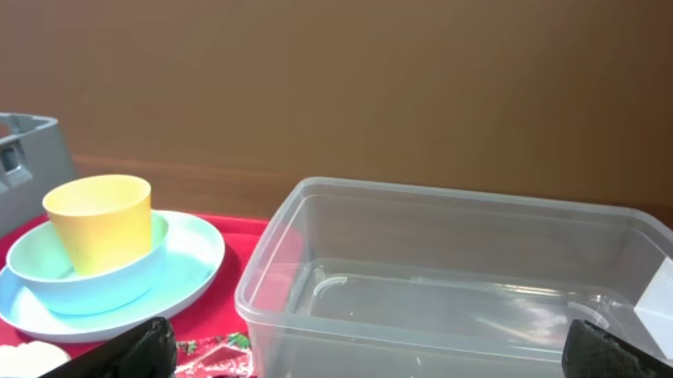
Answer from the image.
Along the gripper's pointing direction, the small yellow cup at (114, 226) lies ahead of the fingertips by 205 millimetres.
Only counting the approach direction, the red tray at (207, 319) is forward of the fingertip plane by 188 millimetres.
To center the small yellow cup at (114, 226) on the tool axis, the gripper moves 204 millimetres left and 88 millimetres down.
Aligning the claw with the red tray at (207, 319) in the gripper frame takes 136 millimetres left and 167 millimetres down.
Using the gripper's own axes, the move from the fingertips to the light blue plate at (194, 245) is 184 millimetres left, 155 millimetres down and 284 millimetres forward.
